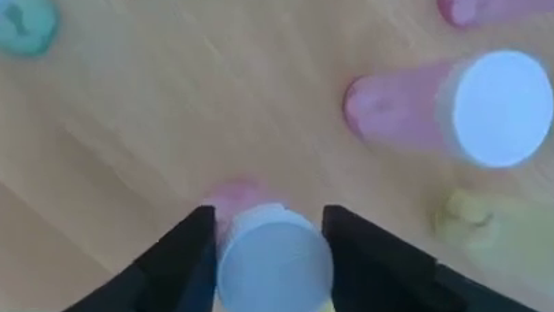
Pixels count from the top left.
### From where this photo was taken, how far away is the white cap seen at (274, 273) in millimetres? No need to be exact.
Roughly 96 millimeters.

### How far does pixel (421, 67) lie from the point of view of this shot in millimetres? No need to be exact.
About 126 millimeters.

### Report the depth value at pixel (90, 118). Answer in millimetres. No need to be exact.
That's 136 millimeters.

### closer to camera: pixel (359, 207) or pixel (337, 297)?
Pixel (337, 297) is closer.

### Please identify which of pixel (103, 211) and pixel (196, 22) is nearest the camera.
Closer: pixel (196, 22)

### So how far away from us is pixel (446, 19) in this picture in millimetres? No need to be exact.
Approximately 168 millimeters.

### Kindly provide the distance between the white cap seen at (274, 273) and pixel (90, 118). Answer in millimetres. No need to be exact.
Looks like 80 millimeters.

